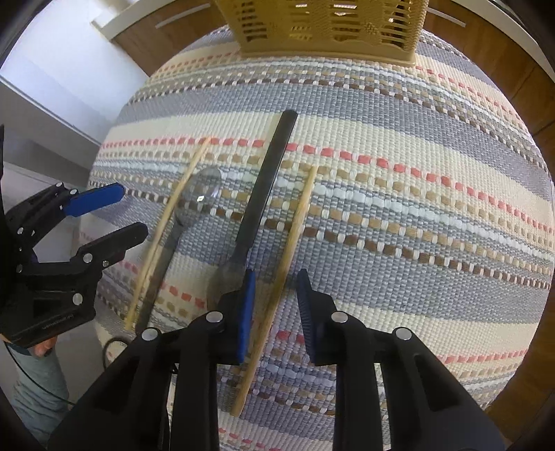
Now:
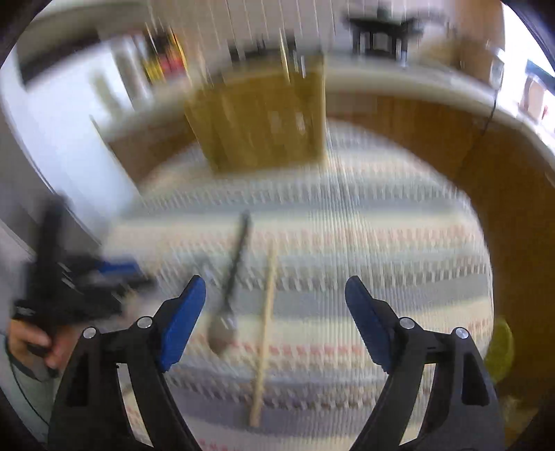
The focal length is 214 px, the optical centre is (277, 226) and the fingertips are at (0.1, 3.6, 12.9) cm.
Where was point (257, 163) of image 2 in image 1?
[311, 41]
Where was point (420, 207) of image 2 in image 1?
[519, 170]
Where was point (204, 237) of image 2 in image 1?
[217, 142]
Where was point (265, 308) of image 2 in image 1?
[283, 262]
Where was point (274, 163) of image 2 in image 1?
[337, 46]
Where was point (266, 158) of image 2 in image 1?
[325, 36]
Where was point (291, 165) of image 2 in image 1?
[363, 52]
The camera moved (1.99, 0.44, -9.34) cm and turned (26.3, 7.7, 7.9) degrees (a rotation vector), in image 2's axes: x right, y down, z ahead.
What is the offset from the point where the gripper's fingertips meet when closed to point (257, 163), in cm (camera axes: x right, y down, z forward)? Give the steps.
Match in image 1: (311, 41)
Lens distortion: too large to triangulate
Depth ≈ 30.0 cm
Right of the camera ≈ -2.9 cm
Down from the camera ≈ -9.0 cm
Offset = (right, down, depth) - fingertips = (-2.9, -9.0, 30.0) - (0.1, 3.6, 12.9) = (-3.0, -12.6, 17.1) cm
Between the fingers? no
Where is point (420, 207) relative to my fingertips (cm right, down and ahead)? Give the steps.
Match in image 1: (519, 170)
Lens distortion: too large to triangulate
Depth ≈ 24.4 cm
Right of the camera ≈ 19.5 cm
Down from the camera ≈ -2.5 cm
Offset = (right, down, depth) - fingertips = (19.5, -2.5, 24.4) - (0.1, 3.6, 12.9) = (19.4, -6.1, 11.5) cm
Between the fingers? no
